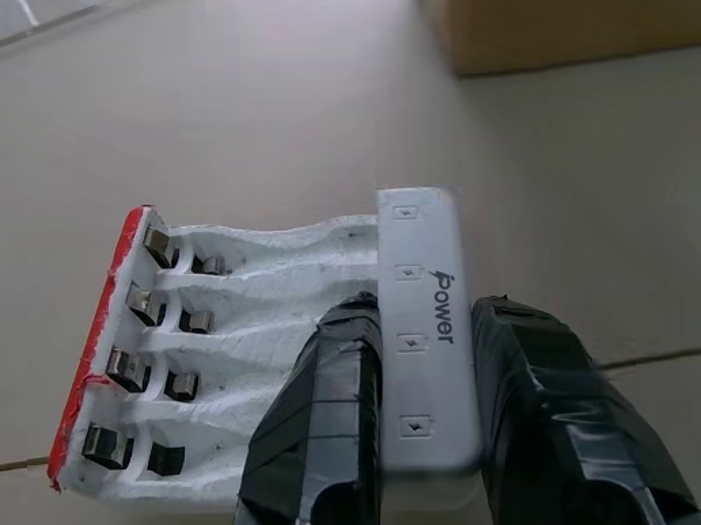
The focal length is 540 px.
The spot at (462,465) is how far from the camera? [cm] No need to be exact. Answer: 8 centimetres
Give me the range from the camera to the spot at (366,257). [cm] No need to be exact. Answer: 12 centimetres
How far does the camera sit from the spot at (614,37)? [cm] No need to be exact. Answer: 18 centimetres
